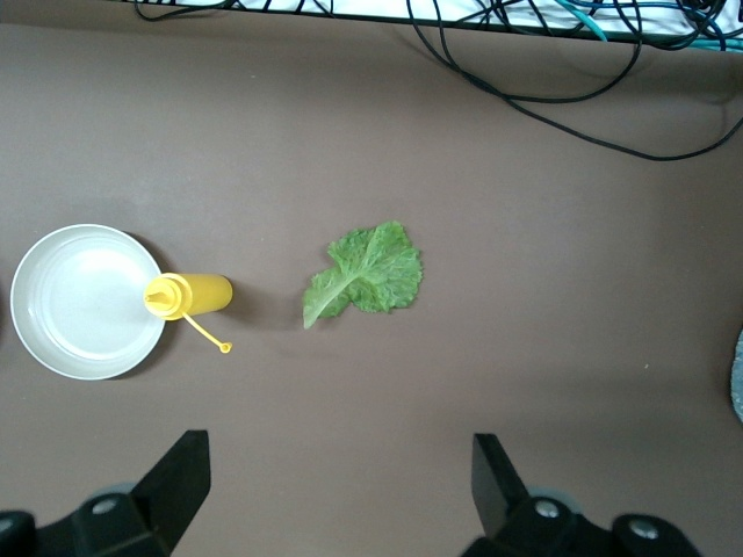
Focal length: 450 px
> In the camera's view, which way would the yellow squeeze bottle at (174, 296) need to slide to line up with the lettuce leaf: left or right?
Right
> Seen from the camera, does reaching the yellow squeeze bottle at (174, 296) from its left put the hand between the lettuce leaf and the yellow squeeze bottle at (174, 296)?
No
